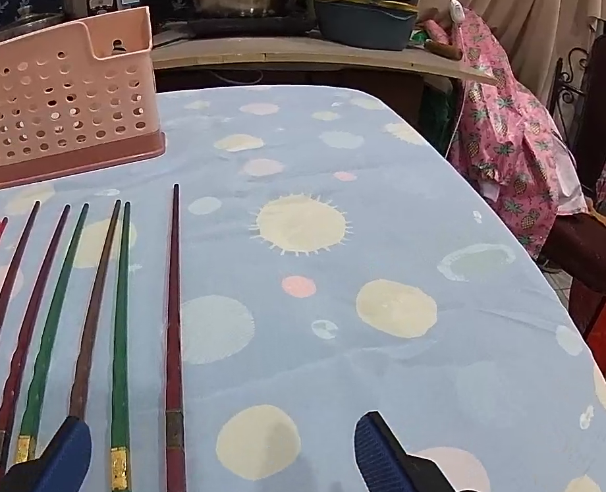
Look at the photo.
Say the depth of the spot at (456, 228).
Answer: Looks like 12 in.
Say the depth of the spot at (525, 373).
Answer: Looks like 8 in.
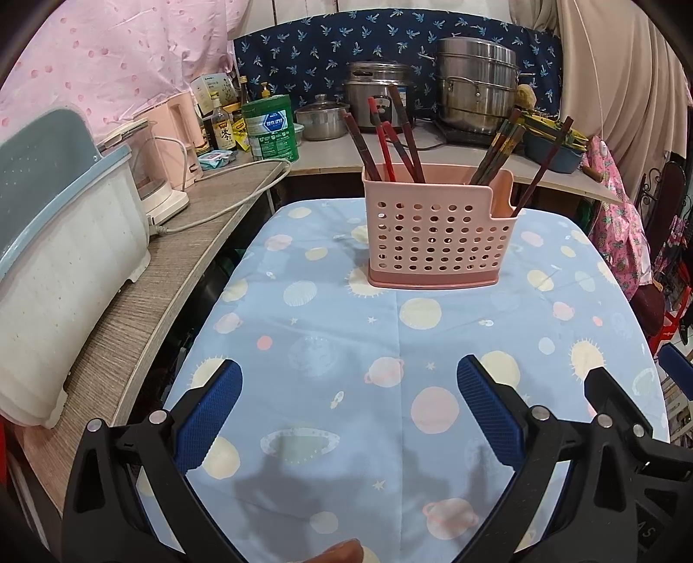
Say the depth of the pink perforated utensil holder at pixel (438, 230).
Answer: Looks like 11 in.
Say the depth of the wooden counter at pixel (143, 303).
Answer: Looks like 11 in.
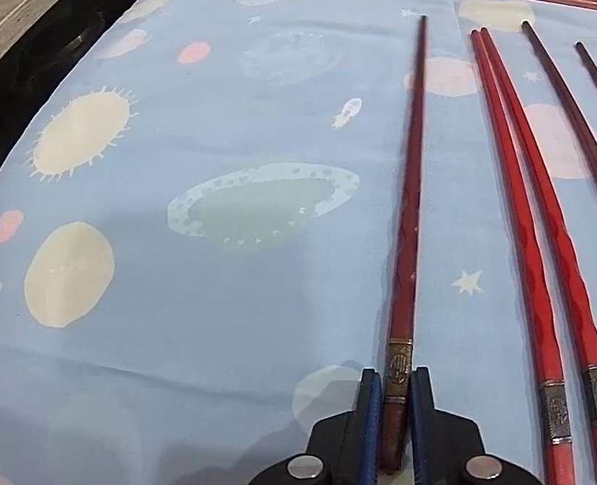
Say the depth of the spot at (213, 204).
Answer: Looks like 7 in.
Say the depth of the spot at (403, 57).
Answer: Looks like 8 in.
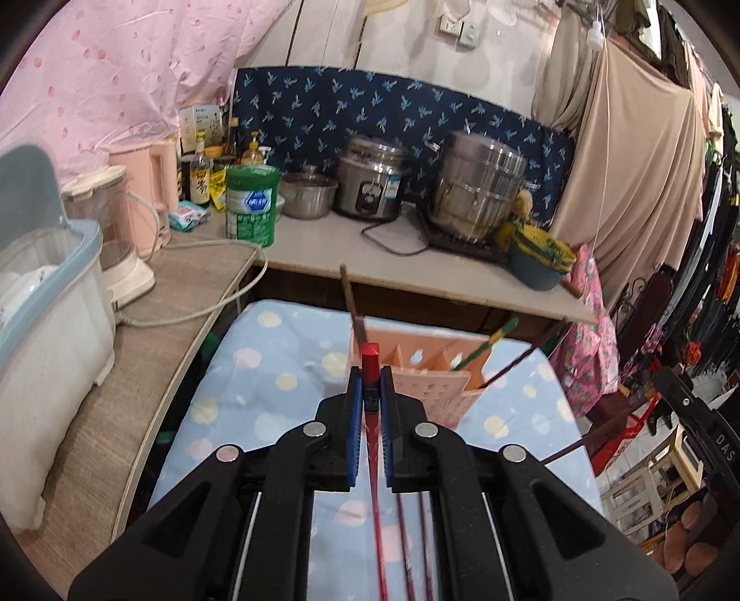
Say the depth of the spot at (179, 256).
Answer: Looks like 20 in.
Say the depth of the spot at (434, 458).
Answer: Looks like 3 in.
